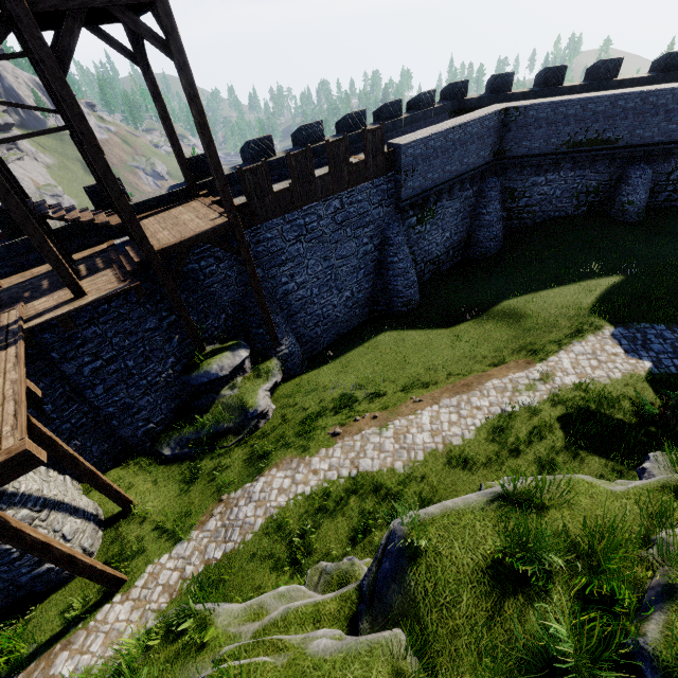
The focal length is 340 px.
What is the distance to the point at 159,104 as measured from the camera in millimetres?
12156

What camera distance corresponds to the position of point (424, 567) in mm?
5137

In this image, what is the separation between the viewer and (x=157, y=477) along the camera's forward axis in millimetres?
12422

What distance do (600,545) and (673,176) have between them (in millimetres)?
25989

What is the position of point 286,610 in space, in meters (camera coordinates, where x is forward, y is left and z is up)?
(5.84, 0.90, -4.68)

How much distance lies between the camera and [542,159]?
2031 centimetres

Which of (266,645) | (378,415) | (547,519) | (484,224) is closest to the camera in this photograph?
(266,645)

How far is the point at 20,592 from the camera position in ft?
31.1

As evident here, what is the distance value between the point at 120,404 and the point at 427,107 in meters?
23.0

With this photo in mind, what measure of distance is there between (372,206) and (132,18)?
1109 cm

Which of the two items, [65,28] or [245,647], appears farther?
[65,28]

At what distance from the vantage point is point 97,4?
7688 mm

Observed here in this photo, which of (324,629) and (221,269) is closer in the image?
(324,629)

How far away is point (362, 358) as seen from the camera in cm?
1745

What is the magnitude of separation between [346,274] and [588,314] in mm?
11487

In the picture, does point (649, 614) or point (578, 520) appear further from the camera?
point (578, 520)

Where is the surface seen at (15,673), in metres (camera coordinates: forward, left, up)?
(8.41, 8.03, -8.30)

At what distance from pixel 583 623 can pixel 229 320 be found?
13.8 m

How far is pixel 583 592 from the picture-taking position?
4570 mm

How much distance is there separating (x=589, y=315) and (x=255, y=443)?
15.6 m

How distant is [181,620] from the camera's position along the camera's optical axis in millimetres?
6016

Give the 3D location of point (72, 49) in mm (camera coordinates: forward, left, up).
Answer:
(7801, 6131, 6667)

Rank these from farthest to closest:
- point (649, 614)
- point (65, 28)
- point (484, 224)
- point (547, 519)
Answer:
point (484, 224), point (65, 28), point (547, 519), point (649, 614)
